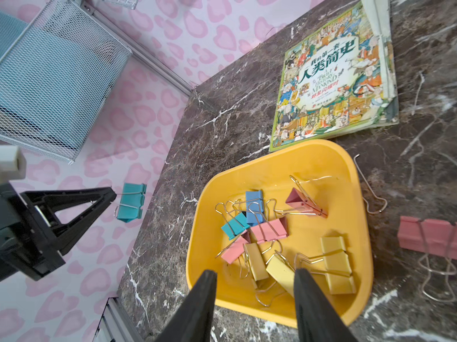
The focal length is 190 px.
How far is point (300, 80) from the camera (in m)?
0.35
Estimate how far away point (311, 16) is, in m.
0.41
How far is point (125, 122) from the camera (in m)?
0.65
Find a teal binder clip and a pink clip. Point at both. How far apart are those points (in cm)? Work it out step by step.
Teal binder clip: at (131, 205), depth ~ 25.4 cm
Pink clip: at (441, 240), depth ~ 15.1 cm
Difference across the image ~ 30.9 cm
Depth difference = 25.4 - 15.1 = 10.3 cm
Distance = sqrt(difference across the image**2 + depth difference**2) = sqrt(30.9**2 + 10.3**2) = 32.6 cm
